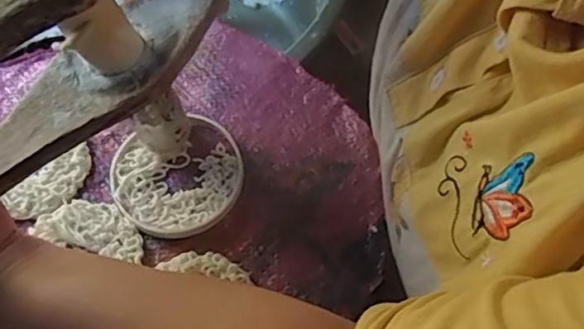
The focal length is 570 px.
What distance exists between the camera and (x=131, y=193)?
0.370 m

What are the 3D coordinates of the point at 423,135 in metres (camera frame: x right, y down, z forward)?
(0.065, -0.014, 0.284)

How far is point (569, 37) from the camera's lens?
218mm

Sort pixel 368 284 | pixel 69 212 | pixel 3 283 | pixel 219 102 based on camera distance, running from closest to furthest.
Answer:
1. pixel 3 283
2. pixel 368 284
3. pixel 69 212
4. pixel 219 102

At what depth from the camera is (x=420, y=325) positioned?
190 millimetres

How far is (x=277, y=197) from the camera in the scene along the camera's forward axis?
14.41 inches

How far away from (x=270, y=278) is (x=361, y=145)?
105 millimetres

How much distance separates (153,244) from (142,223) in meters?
0.015

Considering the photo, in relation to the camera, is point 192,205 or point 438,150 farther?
point 192,205

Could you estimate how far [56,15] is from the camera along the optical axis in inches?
9.64

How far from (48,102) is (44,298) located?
0.105 m

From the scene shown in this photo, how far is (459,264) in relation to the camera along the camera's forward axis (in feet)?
0.789

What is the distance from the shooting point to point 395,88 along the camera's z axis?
31.8 centimetres

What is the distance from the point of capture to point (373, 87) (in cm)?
35.9

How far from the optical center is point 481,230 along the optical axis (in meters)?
0.229

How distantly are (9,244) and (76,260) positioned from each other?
1.40 inches

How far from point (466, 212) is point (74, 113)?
203mm

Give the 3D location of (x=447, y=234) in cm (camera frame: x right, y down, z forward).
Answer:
(6.8, 3.1, 24.9)

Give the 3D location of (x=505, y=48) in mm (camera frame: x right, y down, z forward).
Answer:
(95, -52, 254)

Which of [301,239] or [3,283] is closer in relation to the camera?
[3,283]

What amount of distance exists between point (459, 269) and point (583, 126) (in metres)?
0.082

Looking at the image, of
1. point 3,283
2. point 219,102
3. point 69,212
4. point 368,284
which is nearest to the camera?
point 3,283

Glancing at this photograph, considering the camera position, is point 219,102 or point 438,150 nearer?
point 438,150
